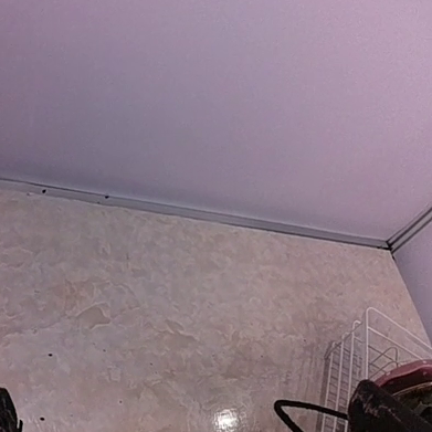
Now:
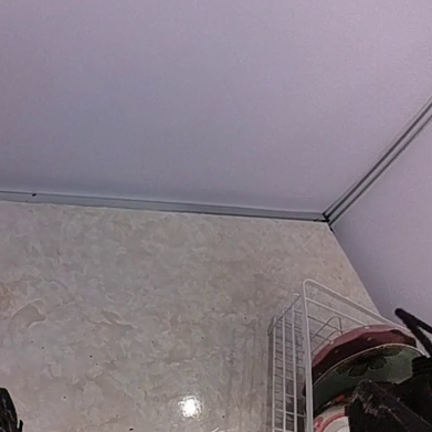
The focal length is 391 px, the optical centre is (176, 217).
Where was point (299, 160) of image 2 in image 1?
[371, 186]
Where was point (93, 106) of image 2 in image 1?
[175, 115]
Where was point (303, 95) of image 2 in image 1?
[381, 121]
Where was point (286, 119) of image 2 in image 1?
[362, 144]
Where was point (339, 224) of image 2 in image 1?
[402, 254]
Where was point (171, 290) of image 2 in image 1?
[236, 305]
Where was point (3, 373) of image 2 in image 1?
[62, 372]
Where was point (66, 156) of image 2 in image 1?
[144, 162]
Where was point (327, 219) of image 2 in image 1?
[390, 247]
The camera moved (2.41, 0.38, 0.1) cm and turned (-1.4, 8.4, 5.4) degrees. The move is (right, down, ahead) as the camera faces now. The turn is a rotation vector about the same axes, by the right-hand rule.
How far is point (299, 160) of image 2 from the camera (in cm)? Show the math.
Same point in image 1: (371, 186)
Lens distortion: too large to triangulate
Depth ~ 80.3 cm
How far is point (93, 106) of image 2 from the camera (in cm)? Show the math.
Same point in image 1: (175, 115)
Lens distortion: too large to triangulate
Depth ~ 53.1 cm
